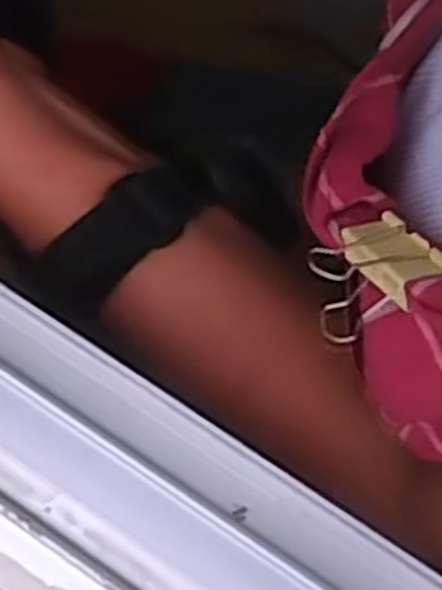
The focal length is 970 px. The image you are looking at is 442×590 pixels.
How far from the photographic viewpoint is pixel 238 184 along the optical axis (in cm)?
37.4

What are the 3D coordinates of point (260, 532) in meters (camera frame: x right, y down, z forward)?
(0.011, 0.067, 0.274)

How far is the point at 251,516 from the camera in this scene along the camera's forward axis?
0.28 meters

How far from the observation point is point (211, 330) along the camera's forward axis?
322 mm

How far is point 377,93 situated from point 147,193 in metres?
0.12

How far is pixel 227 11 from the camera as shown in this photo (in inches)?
53.02

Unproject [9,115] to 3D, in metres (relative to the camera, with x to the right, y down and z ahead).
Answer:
(-0.071, -0.061, 0.335)

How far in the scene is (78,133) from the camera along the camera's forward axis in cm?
34.3

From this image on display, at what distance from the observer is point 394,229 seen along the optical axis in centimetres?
23.6

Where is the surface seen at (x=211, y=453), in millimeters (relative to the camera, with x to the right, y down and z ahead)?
(-3, 46, 286)

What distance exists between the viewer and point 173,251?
1.092 ft

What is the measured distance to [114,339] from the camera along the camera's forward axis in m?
0.33

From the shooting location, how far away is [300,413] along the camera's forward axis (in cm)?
30.8

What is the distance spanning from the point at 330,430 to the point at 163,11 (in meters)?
1.14
